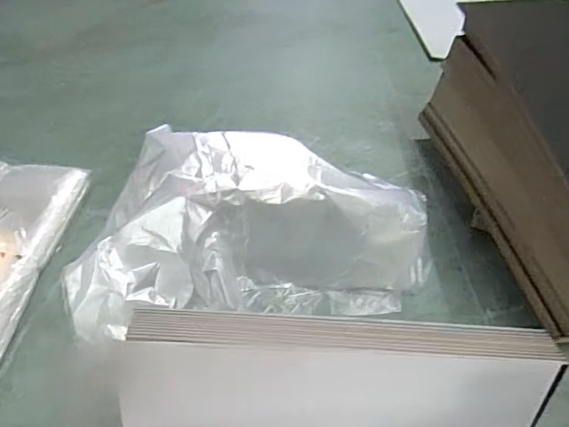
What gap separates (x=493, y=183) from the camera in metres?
0.555

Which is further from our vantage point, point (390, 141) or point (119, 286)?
point (390, 141)

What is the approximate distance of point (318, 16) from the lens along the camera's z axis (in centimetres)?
104.4

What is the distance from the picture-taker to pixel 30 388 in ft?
1.372

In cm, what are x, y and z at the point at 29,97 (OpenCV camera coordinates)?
(-45.0, -20.5, 77.5)

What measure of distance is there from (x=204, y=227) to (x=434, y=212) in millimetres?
316

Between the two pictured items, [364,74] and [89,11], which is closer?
[364,74]

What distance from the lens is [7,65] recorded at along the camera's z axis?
0.846 meters

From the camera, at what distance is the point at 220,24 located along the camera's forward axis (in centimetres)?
97.2

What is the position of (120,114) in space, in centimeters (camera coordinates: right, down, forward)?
(-27.3, -16.5, 74.3)

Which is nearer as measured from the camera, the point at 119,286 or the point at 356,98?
the point at 119,286

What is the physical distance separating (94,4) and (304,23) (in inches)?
19.28

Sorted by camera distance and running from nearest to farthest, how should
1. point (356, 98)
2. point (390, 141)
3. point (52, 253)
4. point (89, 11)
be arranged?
1. point (52, 253)
2. point (390, 141)
3. point (356, 98)
4. point (89, 11)

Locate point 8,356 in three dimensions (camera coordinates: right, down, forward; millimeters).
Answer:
(-282, 146, 433)

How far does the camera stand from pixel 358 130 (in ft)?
2.438

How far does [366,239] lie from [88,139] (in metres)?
0.465

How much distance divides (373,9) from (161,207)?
82.2 cm

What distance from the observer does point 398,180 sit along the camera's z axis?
0.655 meters

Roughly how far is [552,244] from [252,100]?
52.0cm

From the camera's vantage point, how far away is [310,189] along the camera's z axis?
18.31 inches

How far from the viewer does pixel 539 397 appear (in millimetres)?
274

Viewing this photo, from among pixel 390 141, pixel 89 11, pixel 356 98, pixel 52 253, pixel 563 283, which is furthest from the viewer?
pixel 89 11

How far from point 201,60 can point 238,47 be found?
0.298 feet
